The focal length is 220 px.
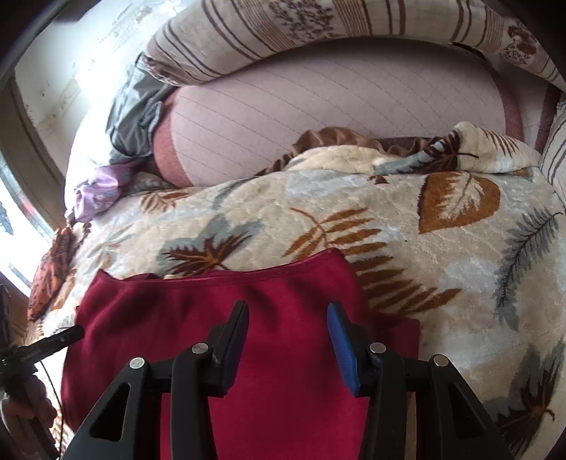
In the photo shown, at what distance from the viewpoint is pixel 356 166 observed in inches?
10.94

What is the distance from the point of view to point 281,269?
0.18 meters

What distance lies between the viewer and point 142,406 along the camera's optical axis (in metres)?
0.04

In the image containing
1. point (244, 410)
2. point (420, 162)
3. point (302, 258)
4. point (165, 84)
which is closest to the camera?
point (244, 410)

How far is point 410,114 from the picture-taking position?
0.833ft

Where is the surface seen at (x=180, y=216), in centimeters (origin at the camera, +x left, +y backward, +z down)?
(16.2, -32.2, -2.4)

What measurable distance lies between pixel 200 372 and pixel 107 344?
20.4 cm

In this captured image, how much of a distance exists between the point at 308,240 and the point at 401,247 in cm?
9.2

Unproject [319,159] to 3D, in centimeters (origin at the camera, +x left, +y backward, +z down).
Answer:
(-5.1, -29.5, -10.0)

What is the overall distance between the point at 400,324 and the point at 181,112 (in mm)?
443

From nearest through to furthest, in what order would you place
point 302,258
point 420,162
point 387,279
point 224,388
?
point 224,388, point 387,279, point 302,258, point 420,162

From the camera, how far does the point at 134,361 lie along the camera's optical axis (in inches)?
2.34

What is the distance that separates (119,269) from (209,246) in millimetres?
188

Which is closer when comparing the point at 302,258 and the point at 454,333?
the point at 454,333

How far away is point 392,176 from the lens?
25.1cm

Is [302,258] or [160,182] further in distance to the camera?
[160,182]

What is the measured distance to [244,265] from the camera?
0.22m

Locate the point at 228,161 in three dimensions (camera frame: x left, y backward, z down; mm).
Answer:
(94, -363, -121)

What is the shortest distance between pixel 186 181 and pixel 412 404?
1.538ft

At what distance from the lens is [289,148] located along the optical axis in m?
0.33

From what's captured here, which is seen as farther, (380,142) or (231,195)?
(231,195)

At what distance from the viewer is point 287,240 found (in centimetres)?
22.6

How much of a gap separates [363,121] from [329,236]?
0.19 meters
